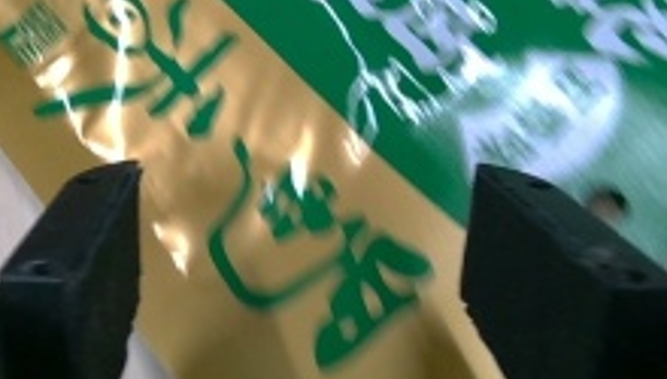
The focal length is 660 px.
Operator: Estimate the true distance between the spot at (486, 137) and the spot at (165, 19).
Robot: 7.2 cm.
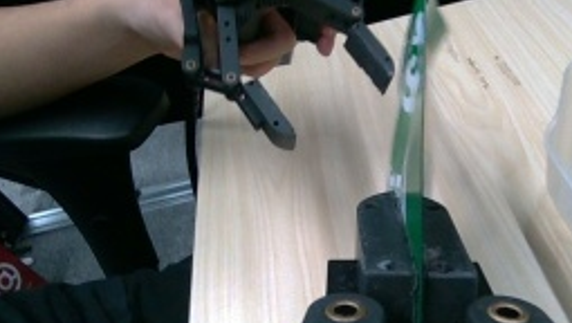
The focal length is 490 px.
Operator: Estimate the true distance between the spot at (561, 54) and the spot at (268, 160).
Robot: 28.1 cm.
